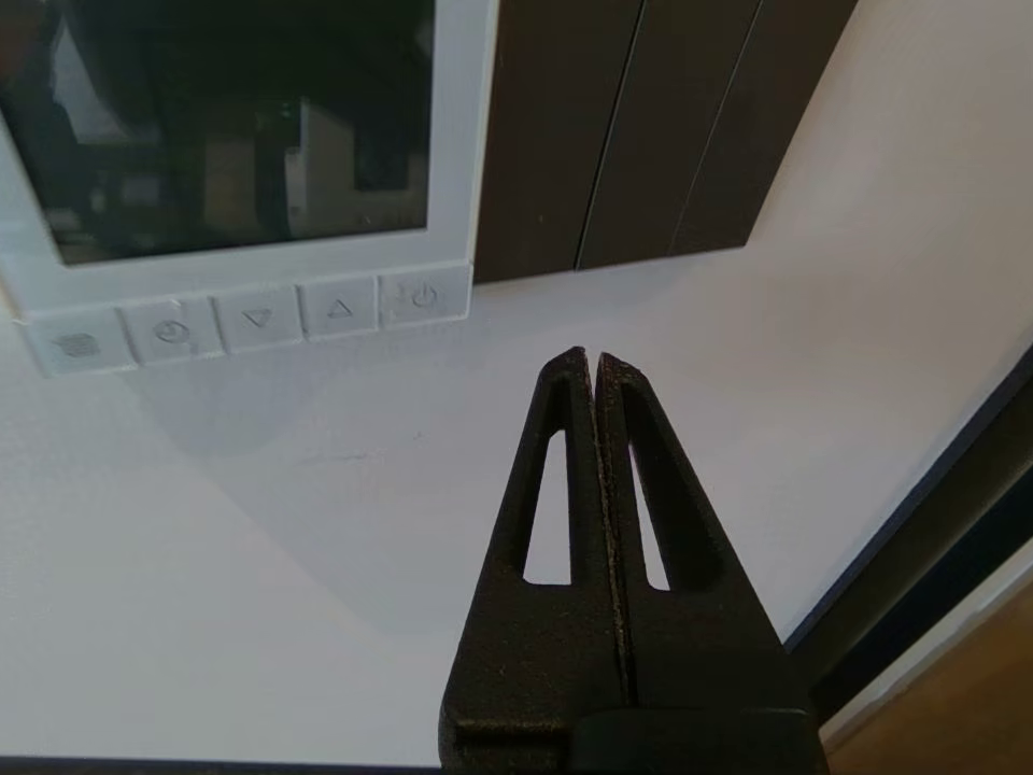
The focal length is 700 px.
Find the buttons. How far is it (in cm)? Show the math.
Pixel: (253, 321)
Edges: (219, 326), (299, 313)
Size in pixels = √((299 − 219)² + (326 − 313)²) = 81 px
True size ≈ 1.5 cm
Depth = focal length × true size ÷ size in pixels = 700 × 1.5 ÷ 81 = 13.0 cm
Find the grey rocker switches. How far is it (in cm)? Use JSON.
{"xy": [640, 128], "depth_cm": 15.0}
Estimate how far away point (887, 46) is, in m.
0.183
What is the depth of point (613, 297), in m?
0.202
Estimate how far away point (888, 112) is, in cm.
20.0
